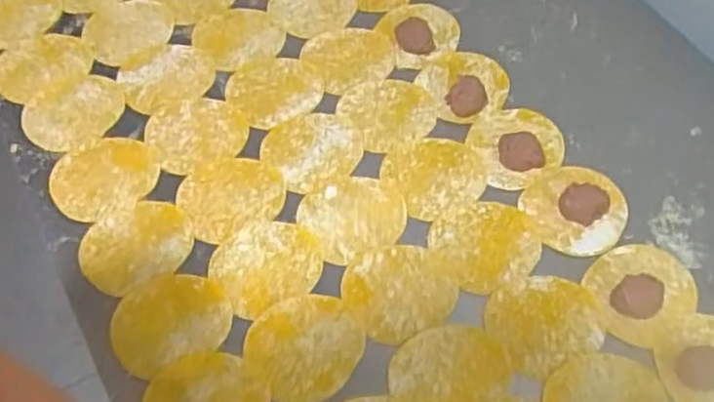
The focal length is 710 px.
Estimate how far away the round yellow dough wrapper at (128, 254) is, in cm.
56.5
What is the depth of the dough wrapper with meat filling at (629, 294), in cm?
54.3
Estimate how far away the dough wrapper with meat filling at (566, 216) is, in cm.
57.8
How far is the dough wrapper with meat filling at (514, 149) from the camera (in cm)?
61.9
